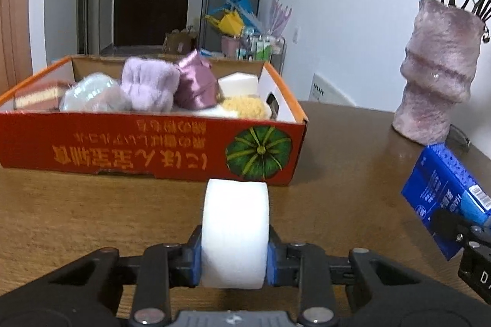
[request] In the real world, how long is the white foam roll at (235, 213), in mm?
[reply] 52 mm
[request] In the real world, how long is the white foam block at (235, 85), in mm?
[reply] 44 mm
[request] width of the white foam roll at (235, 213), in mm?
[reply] 29 mm
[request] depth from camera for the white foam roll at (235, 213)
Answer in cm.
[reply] 12.7 cm
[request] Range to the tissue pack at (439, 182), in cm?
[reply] 16.9 cm
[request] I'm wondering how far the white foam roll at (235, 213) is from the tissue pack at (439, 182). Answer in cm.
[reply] 15.3 cm
